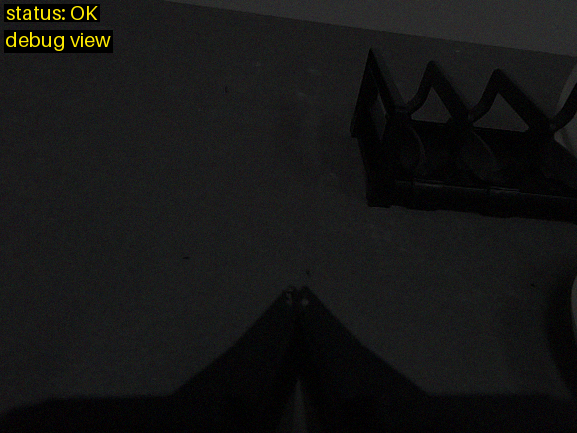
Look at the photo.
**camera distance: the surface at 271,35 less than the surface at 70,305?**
No.

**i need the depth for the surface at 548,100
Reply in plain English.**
The range from the camera to the surface at 548,100 is 58.4 cm.

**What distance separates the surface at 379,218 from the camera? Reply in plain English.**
The surface at 379,218 is at a depth of 35.2 cm.

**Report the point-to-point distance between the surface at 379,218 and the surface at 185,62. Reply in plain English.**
Straight-line distance, the surface at 379,218 to the surface at 185,62: 30.8 cm.

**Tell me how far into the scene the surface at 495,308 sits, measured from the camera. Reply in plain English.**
The surface at 495,308 appears at a camera distance of 29.4 cm.

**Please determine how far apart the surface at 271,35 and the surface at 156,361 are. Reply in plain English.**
The Euclidean distance from the surface at 271,35 to the surface at 156,361 measures 50.8 cm.

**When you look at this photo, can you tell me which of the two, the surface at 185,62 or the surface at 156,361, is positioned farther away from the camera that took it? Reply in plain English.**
Comparing the surface at 156,361 and the surface at 185,62, the more distant object is the surface at 185,62.

